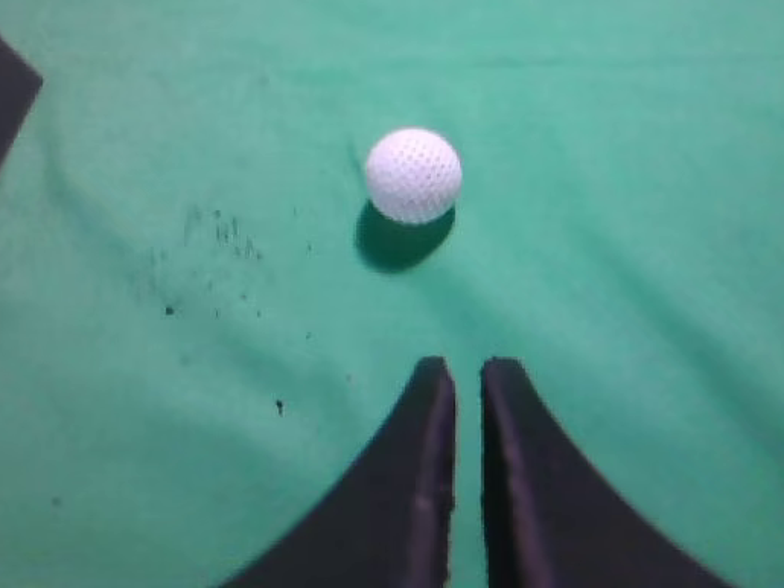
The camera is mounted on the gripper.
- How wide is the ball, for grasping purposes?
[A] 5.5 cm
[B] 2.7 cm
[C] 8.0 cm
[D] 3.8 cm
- D
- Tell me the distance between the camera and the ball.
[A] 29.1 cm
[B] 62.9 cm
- A
